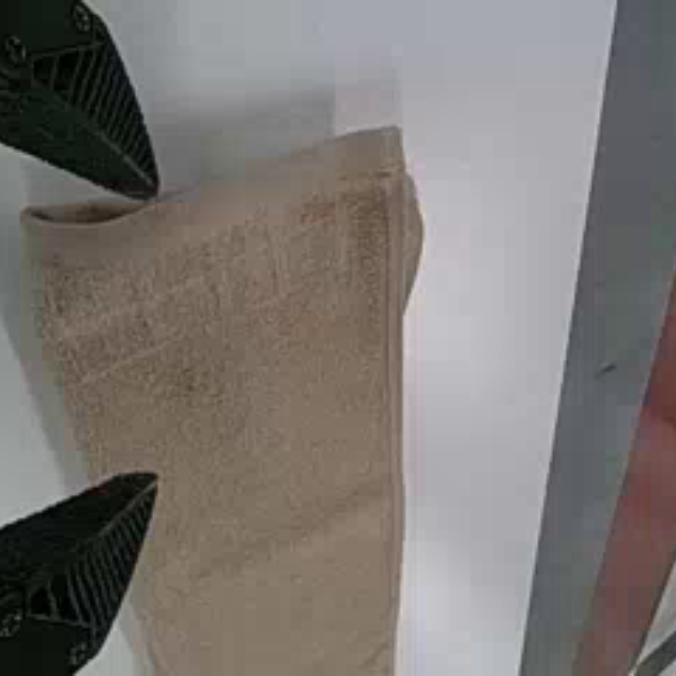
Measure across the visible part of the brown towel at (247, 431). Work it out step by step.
Real size ≈ 16.3 cm
Edge pixels: (91, 468), (398, 397)
Size in the image = √((398 - 91)² + (468 - 397)²) = 315 px
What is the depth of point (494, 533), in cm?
52.8
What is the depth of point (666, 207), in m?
1.950
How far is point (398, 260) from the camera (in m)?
0.302
